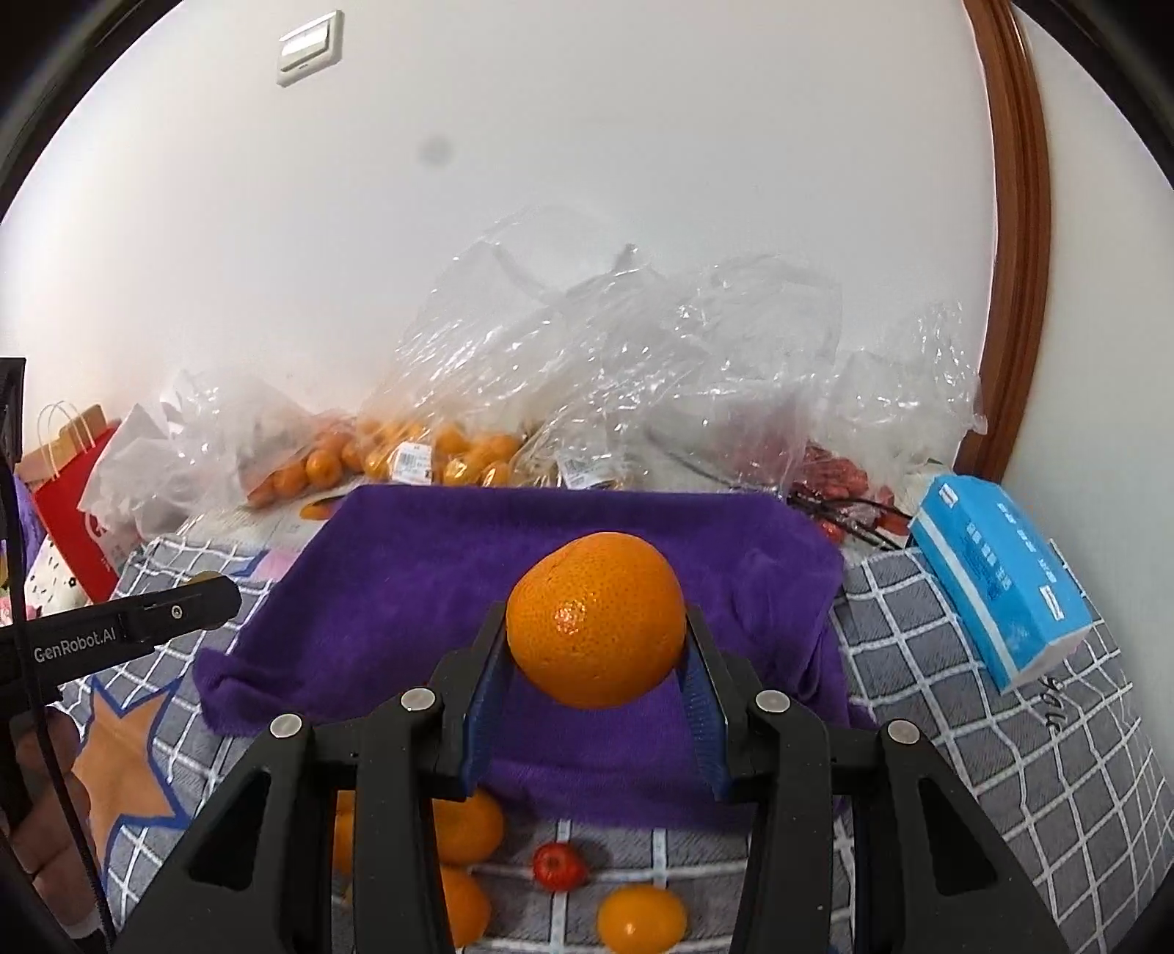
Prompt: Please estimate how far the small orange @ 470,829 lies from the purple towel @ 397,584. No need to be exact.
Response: Looks like 7 in.

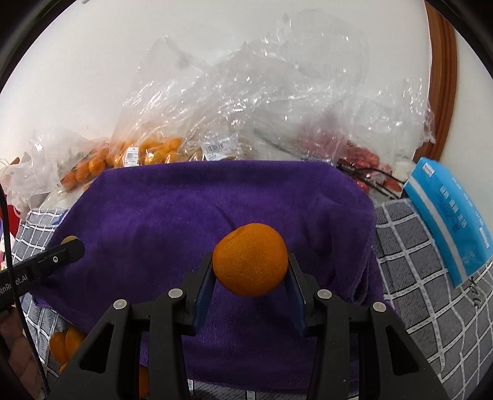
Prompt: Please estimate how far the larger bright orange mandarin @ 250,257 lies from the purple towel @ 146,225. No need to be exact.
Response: Looks like 6 in.

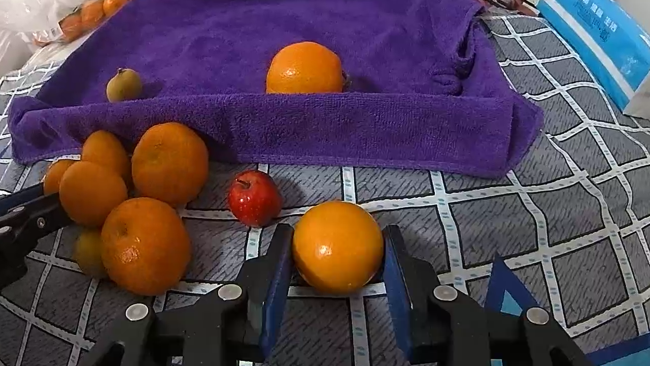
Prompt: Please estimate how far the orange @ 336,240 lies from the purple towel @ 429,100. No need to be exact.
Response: Looks like 3 in.

